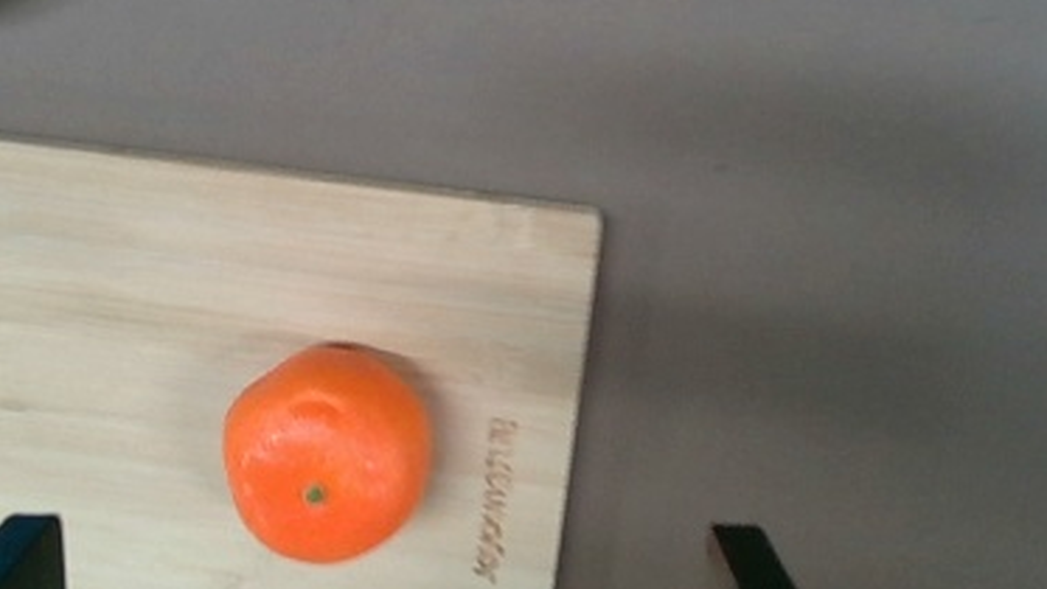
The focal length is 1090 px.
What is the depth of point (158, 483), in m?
0.439
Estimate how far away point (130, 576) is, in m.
0.449
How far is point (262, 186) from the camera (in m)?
0.414
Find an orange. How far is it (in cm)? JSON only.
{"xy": [329, 433], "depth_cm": 36.9}
